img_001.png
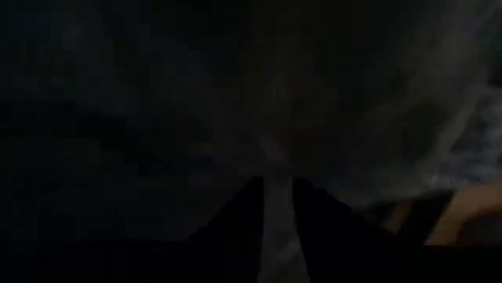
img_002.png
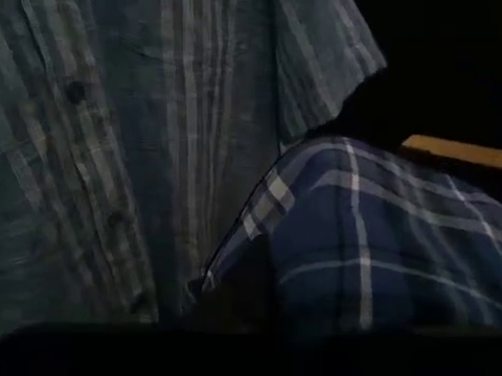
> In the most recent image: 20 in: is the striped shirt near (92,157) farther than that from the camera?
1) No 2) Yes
1) No
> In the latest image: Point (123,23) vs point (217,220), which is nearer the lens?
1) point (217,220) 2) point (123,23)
2) point (123,23)
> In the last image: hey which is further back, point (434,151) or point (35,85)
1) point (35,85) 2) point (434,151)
2) point (434,151)
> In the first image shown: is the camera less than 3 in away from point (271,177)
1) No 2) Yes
1) No
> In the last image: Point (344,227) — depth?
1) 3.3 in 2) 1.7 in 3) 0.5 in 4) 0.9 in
1) 3.3 in
